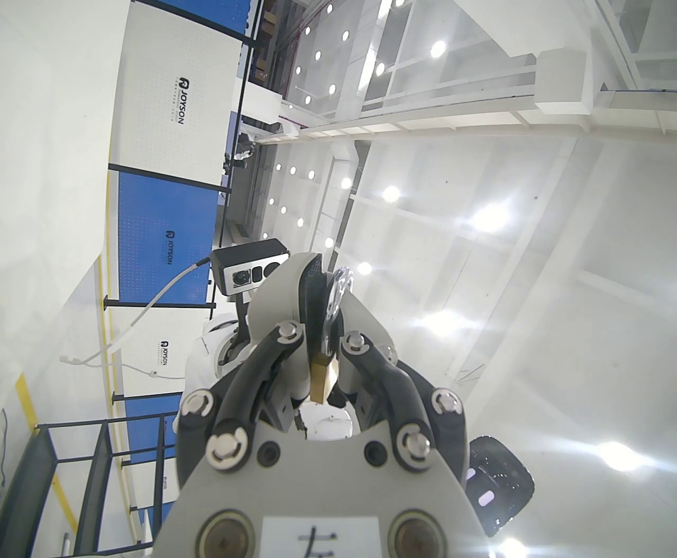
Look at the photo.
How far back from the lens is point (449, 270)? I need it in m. 4.42
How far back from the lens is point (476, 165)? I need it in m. 4.07
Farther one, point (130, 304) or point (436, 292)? point (436, 292)
